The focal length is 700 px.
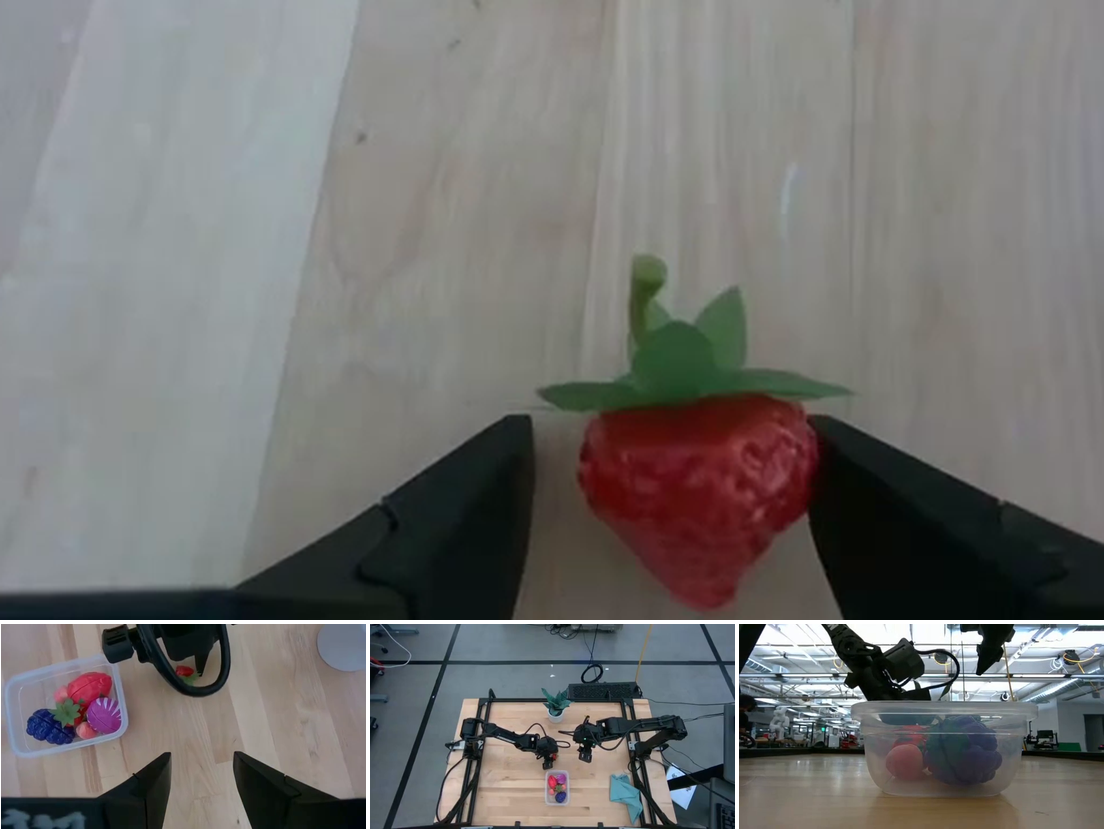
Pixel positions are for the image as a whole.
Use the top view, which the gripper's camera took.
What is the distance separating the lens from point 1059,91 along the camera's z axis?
0.126 metres

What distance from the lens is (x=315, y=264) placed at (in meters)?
0.118

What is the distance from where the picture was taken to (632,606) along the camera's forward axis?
10.4cm

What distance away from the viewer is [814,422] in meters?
0.100

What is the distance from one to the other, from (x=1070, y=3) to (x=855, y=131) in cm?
5.7

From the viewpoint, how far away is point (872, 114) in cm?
12.5

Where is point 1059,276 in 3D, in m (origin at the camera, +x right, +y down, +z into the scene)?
(0.091, -0.006, 0.117)

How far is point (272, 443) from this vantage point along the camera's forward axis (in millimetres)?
110

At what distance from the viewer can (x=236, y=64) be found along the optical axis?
0.417 feet

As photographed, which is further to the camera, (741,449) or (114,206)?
(114,206)

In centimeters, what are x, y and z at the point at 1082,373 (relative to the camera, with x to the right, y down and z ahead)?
(9.3, 1.1, 11.3)

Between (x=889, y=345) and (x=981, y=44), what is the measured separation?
65mm

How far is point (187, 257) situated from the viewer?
0.118m

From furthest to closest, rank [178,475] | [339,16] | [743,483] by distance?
[339,16] → [178,475] → [743,483]

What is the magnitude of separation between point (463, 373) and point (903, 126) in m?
0.092

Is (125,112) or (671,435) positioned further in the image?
(125,112)

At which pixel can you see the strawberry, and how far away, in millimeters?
(696, 482), 81 millimeters

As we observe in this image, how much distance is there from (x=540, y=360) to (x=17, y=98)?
0.326 ft
